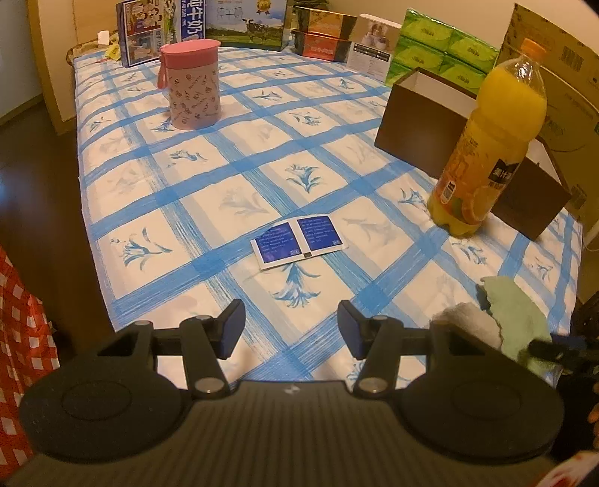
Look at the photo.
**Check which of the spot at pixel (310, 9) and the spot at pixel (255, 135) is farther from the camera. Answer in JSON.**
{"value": "spot at pixel (310, 9)"}

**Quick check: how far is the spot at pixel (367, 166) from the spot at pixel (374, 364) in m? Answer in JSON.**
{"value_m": 0.374}

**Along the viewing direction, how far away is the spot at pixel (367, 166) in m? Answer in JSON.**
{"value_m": 0.403}

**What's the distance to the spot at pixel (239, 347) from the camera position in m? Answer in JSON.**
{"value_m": 0.218}

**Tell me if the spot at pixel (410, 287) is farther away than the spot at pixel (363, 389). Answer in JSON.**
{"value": true}

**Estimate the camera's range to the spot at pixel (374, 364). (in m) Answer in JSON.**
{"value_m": 0.070}

